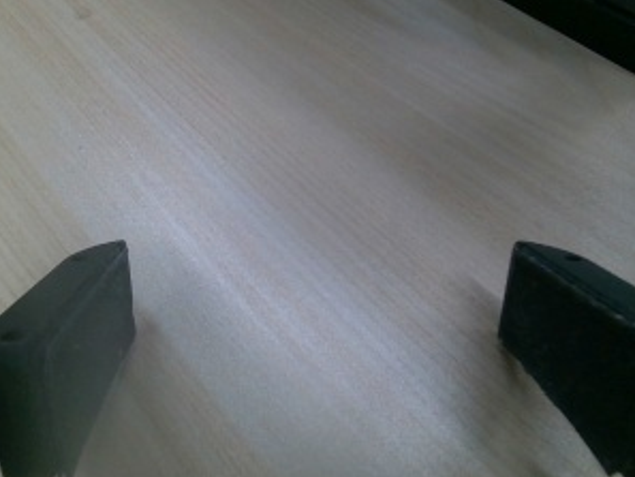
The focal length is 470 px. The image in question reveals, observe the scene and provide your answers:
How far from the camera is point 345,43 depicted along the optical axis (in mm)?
149

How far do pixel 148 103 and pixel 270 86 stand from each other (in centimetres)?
3.6

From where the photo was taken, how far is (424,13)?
0.517 ft

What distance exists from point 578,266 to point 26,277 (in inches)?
4.50

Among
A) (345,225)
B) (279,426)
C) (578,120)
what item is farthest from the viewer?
(578,120)

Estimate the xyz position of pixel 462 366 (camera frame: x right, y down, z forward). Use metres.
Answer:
(0.031, 0.027, 0.102)

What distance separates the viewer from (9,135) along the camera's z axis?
4.85 inches

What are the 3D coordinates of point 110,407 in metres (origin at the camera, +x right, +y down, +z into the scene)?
(-0.043, 0.035, 0.092)

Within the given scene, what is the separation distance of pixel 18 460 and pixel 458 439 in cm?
7.7

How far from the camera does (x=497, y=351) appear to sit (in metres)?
0.104

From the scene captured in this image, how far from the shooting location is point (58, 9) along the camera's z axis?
0.150 m

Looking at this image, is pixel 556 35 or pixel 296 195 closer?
pixel 296 195

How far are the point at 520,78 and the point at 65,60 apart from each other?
0.140m

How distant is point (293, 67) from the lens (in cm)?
14.2

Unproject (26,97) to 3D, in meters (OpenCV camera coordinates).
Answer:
(-0.087, -0.042, 0.130)

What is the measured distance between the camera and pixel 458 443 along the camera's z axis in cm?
9.4

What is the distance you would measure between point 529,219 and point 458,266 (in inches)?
0.94

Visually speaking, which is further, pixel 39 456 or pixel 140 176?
pixel 140 176

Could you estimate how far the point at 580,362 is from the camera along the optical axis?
7.4 centimetres

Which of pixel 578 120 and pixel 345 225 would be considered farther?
pixel 578 120

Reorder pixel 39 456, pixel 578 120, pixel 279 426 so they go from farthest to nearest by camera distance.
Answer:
pixel 578 120
pixel 279 426
pixel 39 456

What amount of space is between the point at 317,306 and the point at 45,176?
8.0 cm

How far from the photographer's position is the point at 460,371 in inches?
3.98
